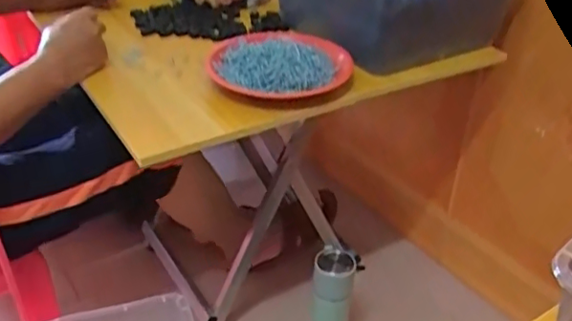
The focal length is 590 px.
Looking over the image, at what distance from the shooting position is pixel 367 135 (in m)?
1.330

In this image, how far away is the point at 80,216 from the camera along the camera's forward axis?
0.881 meters

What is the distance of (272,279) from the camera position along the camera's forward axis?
128.4 centimetres

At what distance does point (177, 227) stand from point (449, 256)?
617 millimetres

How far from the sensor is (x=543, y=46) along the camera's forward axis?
1021 mm

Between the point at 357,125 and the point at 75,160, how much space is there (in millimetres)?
662

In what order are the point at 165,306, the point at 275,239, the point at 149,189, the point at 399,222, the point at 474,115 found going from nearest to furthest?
the point at 165,306 → the point at 149,189 → the point at 474,115 → the point at 275,239 → the point at 399,222

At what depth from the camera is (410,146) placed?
1.374 meters

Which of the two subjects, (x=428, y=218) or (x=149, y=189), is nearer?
(x=149, y=189)

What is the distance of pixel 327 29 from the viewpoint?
3.356ft

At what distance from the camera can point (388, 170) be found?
1.432m

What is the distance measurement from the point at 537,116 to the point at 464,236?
1.095 feet

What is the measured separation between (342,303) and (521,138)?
46.4cm

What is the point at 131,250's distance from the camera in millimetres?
1371

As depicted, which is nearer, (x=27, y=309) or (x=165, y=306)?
(x=165, y=306)

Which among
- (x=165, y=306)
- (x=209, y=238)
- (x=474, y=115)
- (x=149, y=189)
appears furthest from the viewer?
(x=209, y=238)

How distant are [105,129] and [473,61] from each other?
56.9 centimetres

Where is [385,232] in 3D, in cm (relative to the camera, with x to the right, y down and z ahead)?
(26.3, 19.2, 157.4)

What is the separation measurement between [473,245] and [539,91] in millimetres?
390

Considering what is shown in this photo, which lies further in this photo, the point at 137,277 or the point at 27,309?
the point at 137,277

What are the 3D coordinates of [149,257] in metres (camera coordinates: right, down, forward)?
(-0.325, 0.232, 1.413)

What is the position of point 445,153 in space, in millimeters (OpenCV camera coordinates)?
(374, -17, 1392)

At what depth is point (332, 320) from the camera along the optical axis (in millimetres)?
1021
